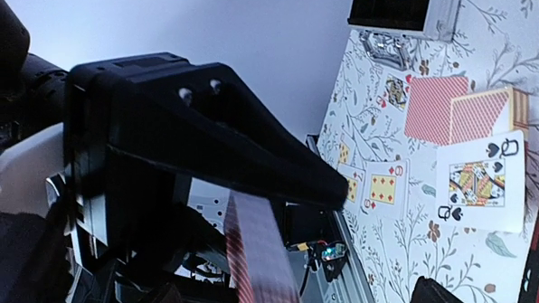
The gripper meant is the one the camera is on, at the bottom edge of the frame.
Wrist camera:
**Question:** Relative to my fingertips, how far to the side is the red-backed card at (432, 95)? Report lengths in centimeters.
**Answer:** 13.7 centimeters right.

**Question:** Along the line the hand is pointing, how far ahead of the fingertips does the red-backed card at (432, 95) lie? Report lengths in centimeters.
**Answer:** About 20.7 centimeters.

